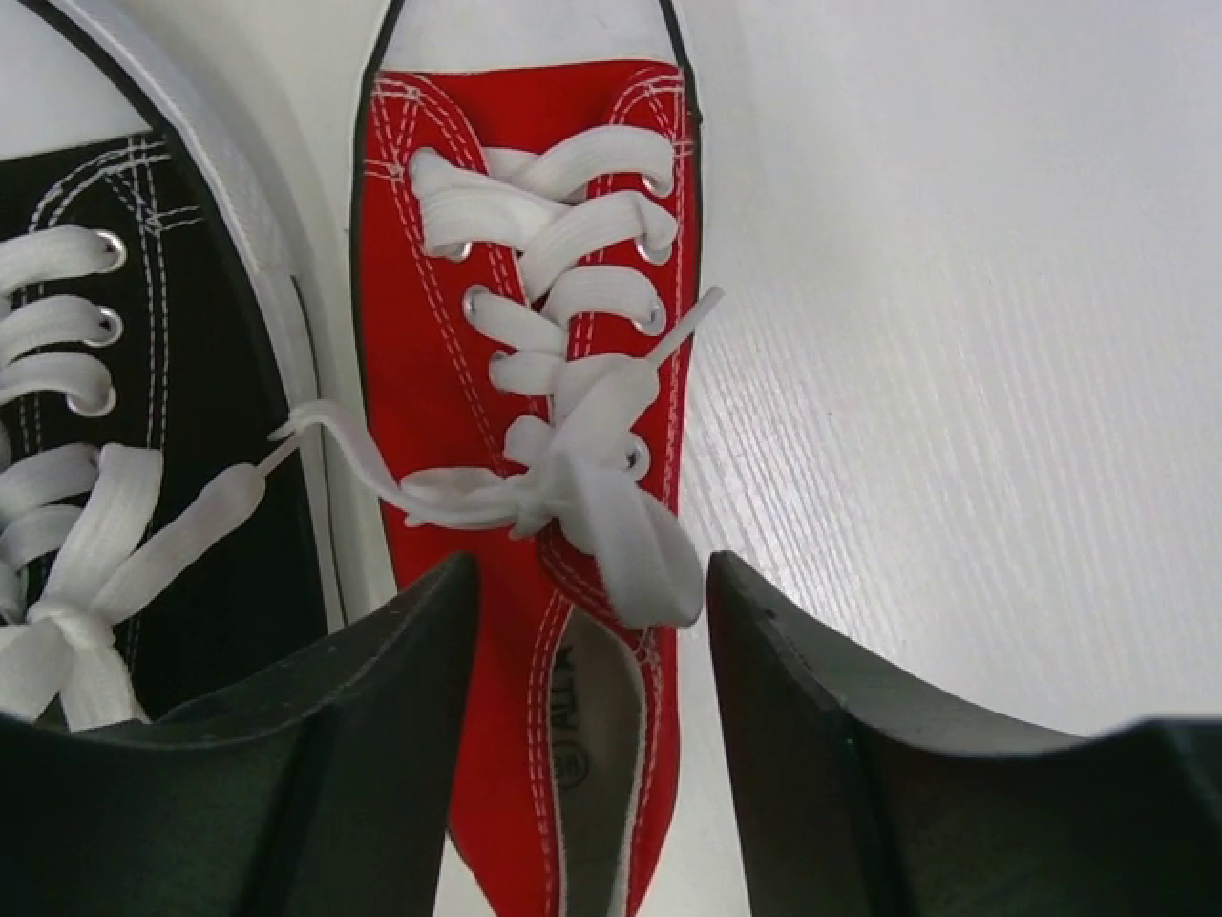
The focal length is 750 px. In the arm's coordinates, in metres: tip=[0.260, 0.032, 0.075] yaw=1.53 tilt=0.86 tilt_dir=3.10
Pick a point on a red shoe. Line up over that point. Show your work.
Red shoe: pixel (527, 157)
Spot straight below the gripper: (592, 566)
Error right in the image ≈ -0.014 m
Error up in the image ≈ 0.085 m
Image right, in the arm's axes = (cos(yaw), sin(yaw)) = (cos(1.53), sin(1.53)) = (0.041, 0.999)
Image up, in the arm's axes = (-sin(yaw), cos(yaw)) = (-0.999, 0.041)
Move = error right × image right + error up × image up = -0.014 × (0.041, 0.999) + 0.085 × (-0.999, 0.041) = (-0.085, -0.011) m
Goal = tip + move = (0.260, 0.032) + (-0.085, -0.011) = (0.175, 0.021) m
Length of the move = √((-0.085)² + (-0.011)²) = 0.086 m
Lined up to begin with (within 0.02 m)? 0.086 ≥ 0.02, so no
